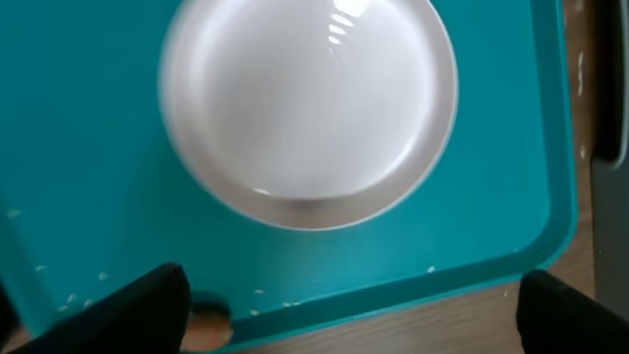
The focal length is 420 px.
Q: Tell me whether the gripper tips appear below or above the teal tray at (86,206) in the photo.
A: below
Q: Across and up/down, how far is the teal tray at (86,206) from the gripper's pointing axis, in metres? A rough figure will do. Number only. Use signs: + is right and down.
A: [-0.19, 0.10]
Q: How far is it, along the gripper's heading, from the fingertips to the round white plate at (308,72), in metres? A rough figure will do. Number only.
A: 0.20
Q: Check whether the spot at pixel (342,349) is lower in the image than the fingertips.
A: yes
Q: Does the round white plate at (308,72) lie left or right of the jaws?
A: left
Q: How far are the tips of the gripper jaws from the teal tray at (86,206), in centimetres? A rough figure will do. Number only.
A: 28
